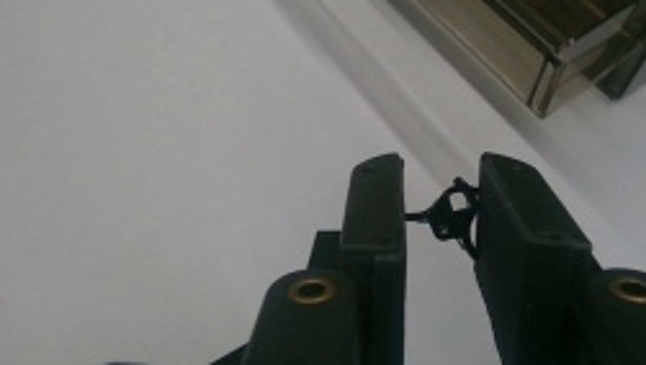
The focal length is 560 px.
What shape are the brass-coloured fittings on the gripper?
Round, like rings
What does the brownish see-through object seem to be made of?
Tinted clear plastic or glass
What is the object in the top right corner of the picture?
It looks like a smoky, see-through box or tray with straight edges.
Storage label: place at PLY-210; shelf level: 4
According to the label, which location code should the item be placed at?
The item should be placed at PLY-210.
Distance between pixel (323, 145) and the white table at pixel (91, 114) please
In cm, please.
9.6 cm
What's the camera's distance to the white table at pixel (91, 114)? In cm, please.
23.8 cm
